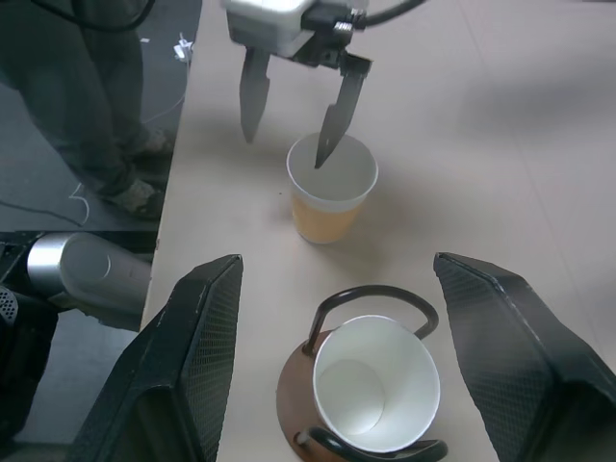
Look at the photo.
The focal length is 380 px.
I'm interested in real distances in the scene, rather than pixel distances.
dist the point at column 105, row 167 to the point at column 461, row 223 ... 906 millimeters
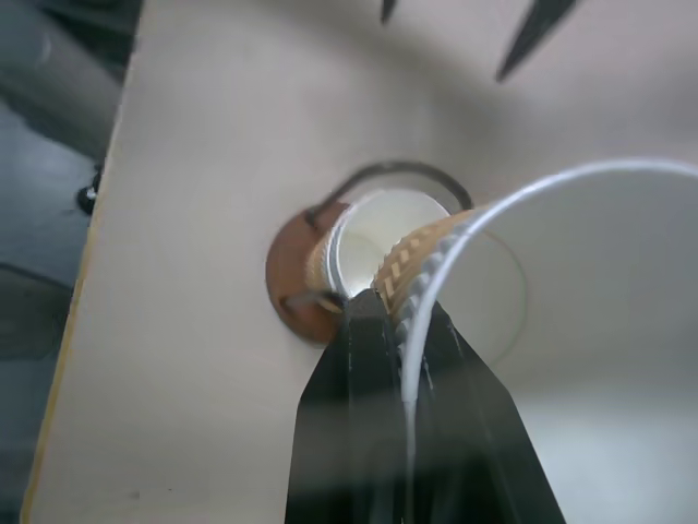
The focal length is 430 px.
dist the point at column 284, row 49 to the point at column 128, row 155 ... 140 millimeters
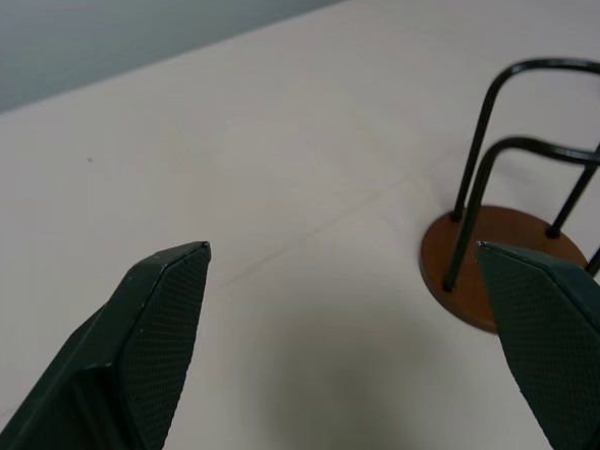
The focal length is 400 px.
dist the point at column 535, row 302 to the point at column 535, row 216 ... 246 millimeters
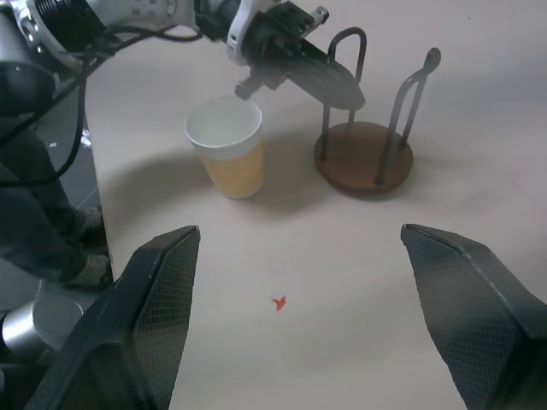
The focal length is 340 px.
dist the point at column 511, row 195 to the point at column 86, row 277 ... 1085 millimeters
